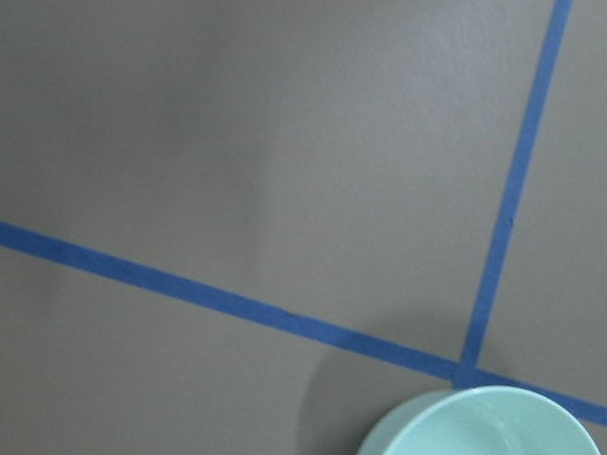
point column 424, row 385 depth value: 284 mm
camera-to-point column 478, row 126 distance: 301 mm
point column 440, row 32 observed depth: 300 mm
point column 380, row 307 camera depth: 281 mm
